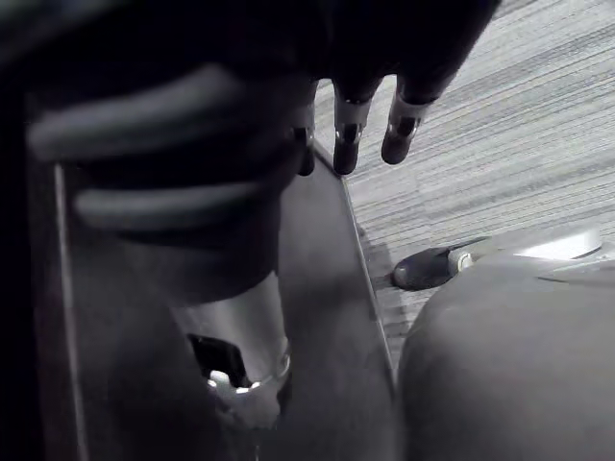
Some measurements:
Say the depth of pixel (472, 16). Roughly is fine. Around 6 centimetres.
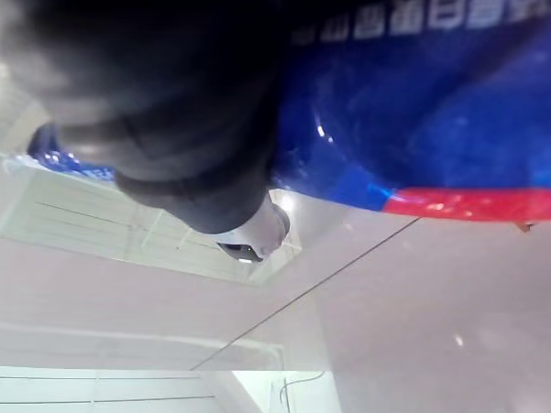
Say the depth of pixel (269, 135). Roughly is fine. Around 7 centimetres.
